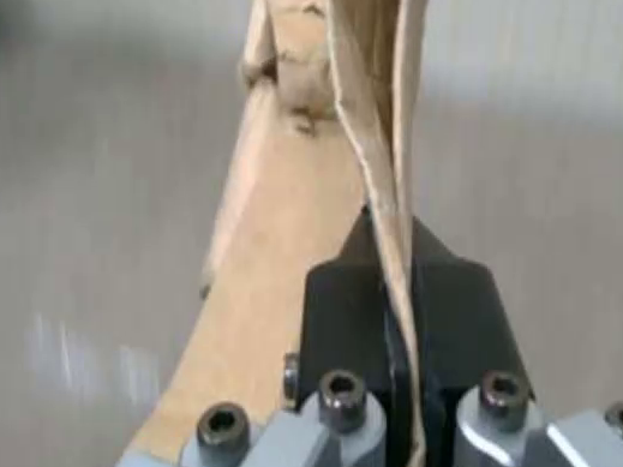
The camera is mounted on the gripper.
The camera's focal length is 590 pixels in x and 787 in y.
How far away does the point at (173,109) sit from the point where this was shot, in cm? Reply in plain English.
The scene depth at the point at (173,109) is 79.5cm.

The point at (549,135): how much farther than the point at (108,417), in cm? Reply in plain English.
In this image, the point at (549,135) is behind the point at (108,417) by roughly 17.1cm.

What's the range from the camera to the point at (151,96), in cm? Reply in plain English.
Looking through the camera, the point at (151,96) is about 79.9cm away.

